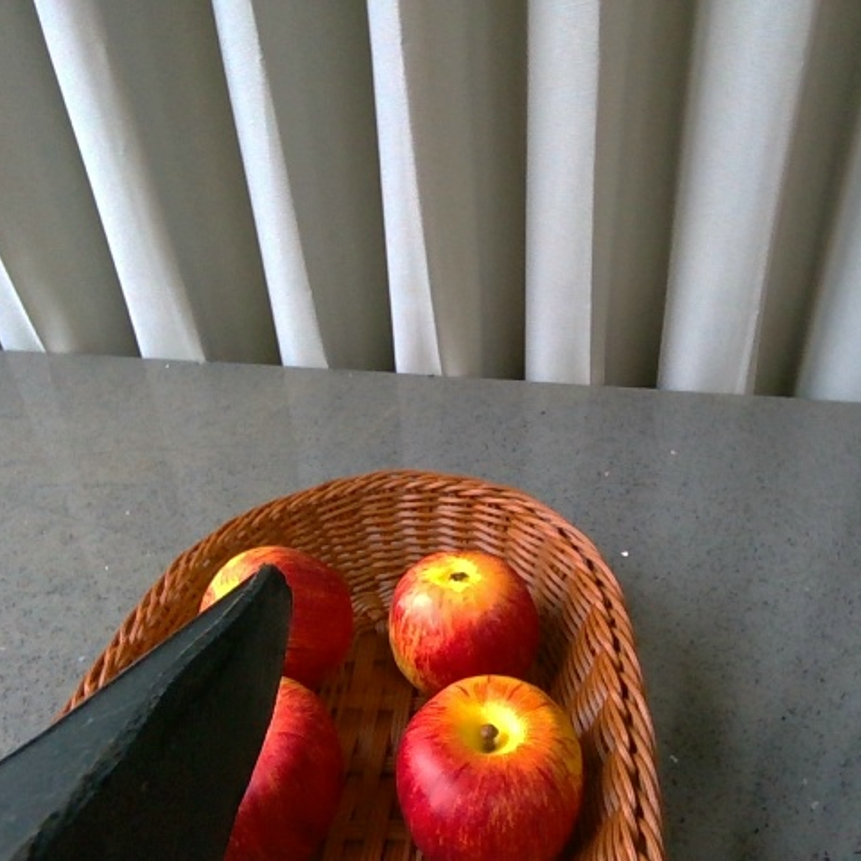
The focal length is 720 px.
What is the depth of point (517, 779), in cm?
24.8
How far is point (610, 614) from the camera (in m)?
0.328
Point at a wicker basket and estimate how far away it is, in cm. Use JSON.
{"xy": [372, 524], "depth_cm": 42.6}
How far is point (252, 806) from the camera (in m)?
0.244
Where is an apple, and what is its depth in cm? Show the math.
Location: (487, 770)
Edge pixels: (395, 768), (582, 768)
Size in the image = 582 - 395 = 187 px
Real size ≈ 6.9 cm
Distance = focal length * real size / size in the image = 720 * 6.9 / 187 = 26.6 cm
